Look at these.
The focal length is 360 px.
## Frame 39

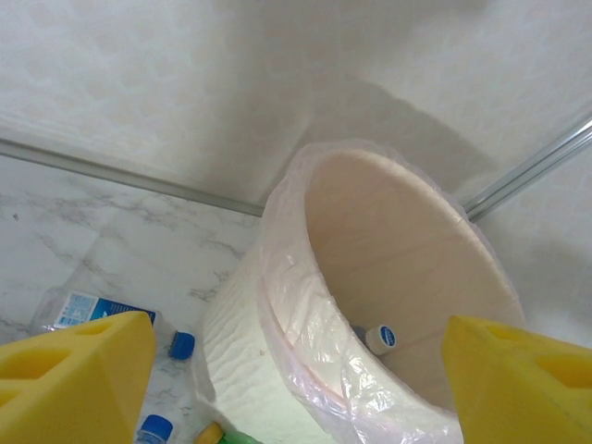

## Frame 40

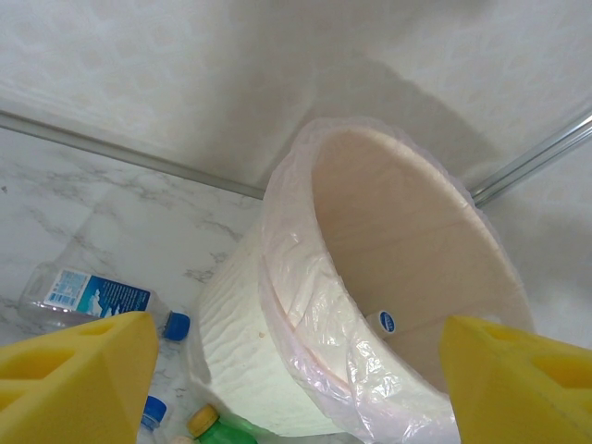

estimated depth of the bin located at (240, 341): 30.7 centimetres
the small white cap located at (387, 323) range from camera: 42.3 centimetres
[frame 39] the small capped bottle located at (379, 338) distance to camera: 42.5 centimetres
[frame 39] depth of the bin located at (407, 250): 45.2 centimetres
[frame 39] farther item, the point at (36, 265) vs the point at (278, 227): the point at (36, 265)
